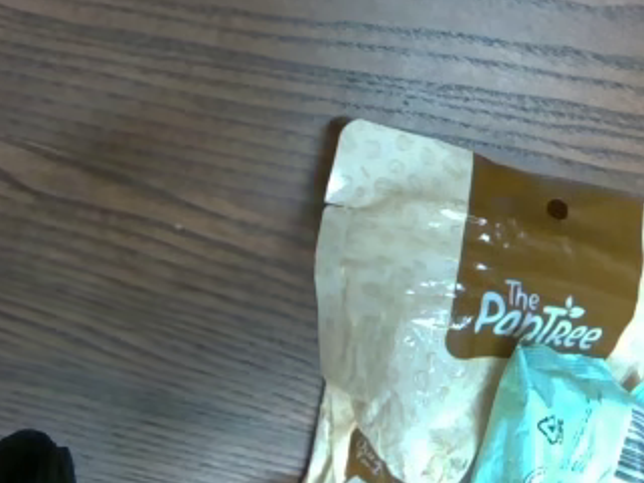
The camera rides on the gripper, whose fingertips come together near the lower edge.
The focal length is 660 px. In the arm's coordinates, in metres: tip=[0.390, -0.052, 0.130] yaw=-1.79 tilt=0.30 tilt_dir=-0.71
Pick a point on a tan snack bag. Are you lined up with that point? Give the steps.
Tan snack bag: pixel (484, 256)
Spot straight below the gripper: (326, 284)
Gap right in the image ≈ 0.047 m
Gap up in the image ≈ 0.008 m
Image right, in the arm's axes = (cos(yaw), sin(yaw)) = (cos(-1.79), sin(-1.79)) = (-0.217, -0.976)
Image up, in the arm's axes = (-sin(yaw), cos(yaw)) = (0.976, -0.217)
Move = gap right · image right + gap up · image up = 0.047 · (-0.217, -0.976) + 0.008 · (0.976, -0.217) = (-0.002, -0.048) m
Goal = tip + move = (0.390, -0.052) + (-0.002, -0.048) = (0.388, -0.100) m
Distance to move = √((-0.002)² + (-0.048)²) = 0.048 m
Lined up (within 0.02 m)? 0.048 ≥ 0.02, so no
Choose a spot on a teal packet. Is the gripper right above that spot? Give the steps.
Teal packet: pixel (576, 445)
Spot straight below the gripper: (326, 284)
Gap right in the image ≈ 0.075 m
Gap up in the image ≈ -0.049 m
Image right, in the arm's axes = (cos(yaw), sin(yaw)) = (cos(-1.79), sin(-1.79)) = (-0.217, -0.976)
Image up, in the arm's axes = (-sin(yaw), cos(yaw)) = (0.976, -0.217)
Move = gap right · image right + gap up · image up = 0.075 · (-0.217, -0.976) + (-0.049) · (0.976, -0.217) = (-0.064, -0.063) m
Goal = tip + move = (0.390, -0.052) + (-0.064, -0.063) = (0.326, -0.115) m
Distance to move = √((-0.064)² + (-0.063)²) = 0.090 m
Lined up (within 0.02 m)? 0.090 ≥ 0.02, so no
